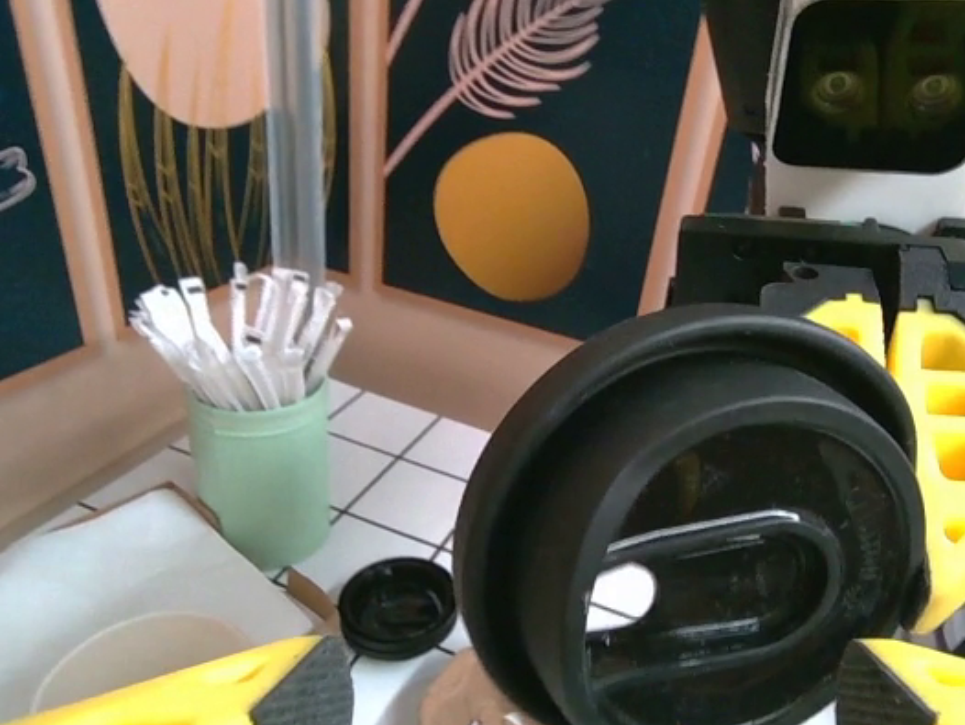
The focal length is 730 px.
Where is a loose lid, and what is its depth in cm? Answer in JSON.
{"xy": [400, 610], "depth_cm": 56.2}
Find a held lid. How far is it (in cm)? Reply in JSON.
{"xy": [698, 551], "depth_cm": 12.2}
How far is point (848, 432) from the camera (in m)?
0.116
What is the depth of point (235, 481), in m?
0.547
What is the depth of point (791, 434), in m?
0.120
